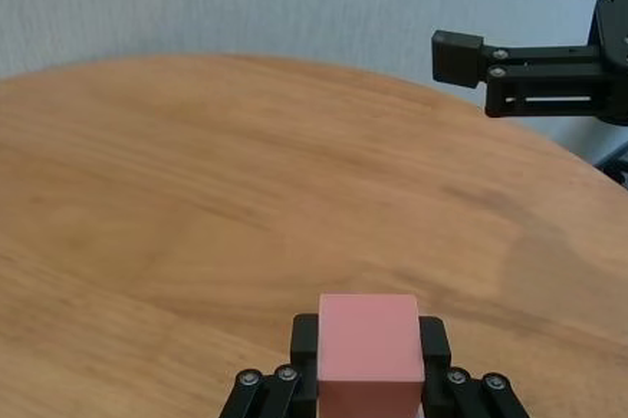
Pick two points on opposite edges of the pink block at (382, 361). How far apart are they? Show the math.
Actual span ≈ 2.9 cm
Edges: (318, 361), (421, 361)
Apparent span = 421 - 318 = 103 px
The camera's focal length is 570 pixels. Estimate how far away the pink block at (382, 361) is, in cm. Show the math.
Distance = focal length × actual span / apparent span = 570 × 2.9 / 103 = 16.0 cm
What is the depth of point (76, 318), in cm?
27.2
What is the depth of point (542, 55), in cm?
19.0
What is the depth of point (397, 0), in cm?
71.4
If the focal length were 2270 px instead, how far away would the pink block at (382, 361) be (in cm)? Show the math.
Distance = focal length × actual span / apparent span = 2270 × 2.9 / 103 = 63.9 cm
